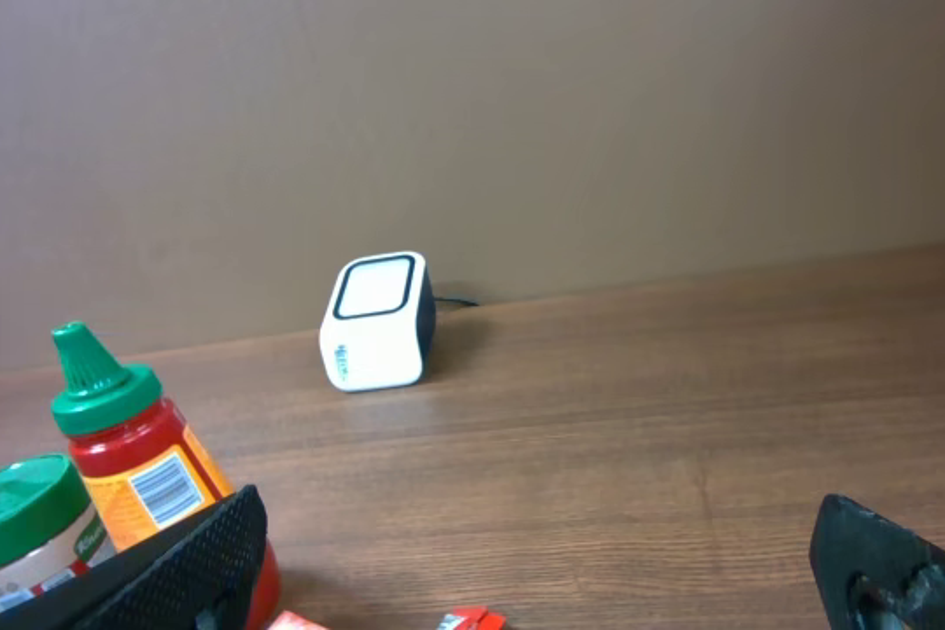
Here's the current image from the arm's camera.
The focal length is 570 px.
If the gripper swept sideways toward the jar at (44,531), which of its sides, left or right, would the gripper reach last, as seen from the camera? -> left
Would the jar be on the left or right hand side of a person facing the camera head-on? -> right
